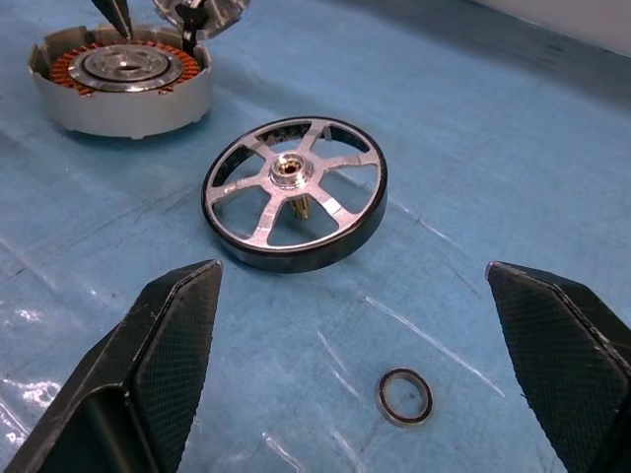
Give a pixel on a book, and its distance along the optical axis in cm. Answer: This photo doesn't show any book.
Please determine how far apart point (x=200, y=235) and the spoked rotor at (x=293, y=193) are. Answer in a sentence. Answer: The direct distance between point (x=200, y=235) and the spoked rotor at (x=293, y=193) works out to 4.8 cm.
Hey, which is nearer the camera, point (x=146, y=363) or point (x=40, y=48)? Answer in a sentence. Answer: Looking at point (x=146, y=363) and point (x=40, y=48), the camera sits closer to point (x=146, y=363).
